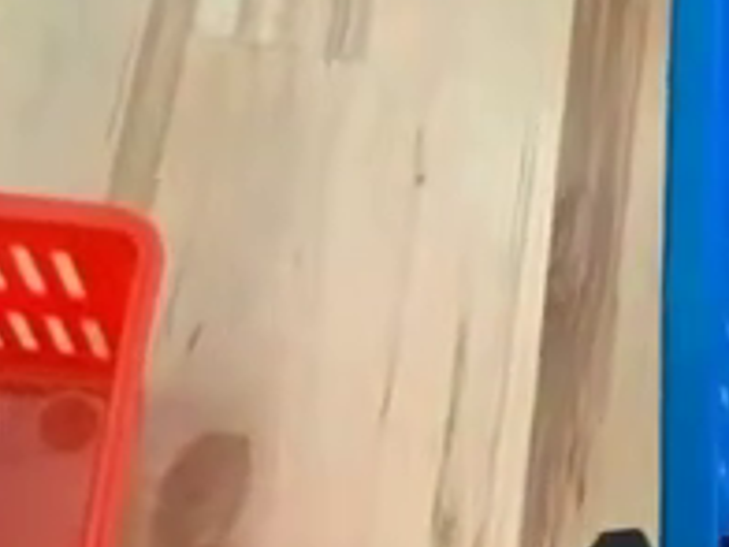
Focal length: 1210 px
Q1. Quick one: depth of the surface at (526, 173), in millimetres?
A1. roughly 280mm

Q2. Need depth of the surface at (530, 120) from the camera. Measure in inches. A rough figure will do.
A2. roughly 11in

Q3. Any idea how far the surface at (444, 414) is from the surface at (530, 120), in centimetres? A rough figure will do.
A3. roughly 7cm

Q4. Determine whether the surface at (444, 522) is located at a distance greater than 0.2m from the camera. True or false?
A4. true

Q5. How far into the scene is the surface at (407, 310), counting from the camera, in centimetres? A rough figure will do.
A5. roughly 27cm

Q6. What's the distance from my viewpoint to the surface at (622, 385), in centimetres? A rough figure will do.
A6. roughly 26cm

